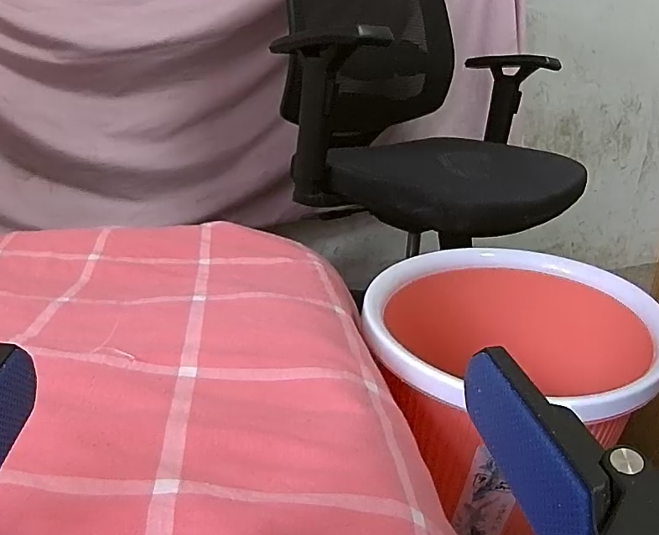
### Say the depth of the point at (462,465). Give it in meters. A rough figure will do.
0.34

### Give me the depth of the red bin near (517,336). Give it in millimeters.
526

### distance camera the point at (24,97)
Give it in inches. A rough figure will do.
39

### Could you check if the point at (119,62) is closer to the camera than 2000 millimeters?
yes

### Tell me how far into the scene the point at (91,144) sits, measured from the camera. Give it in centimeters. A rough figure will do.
107

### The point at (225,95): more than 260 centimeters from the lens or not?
no

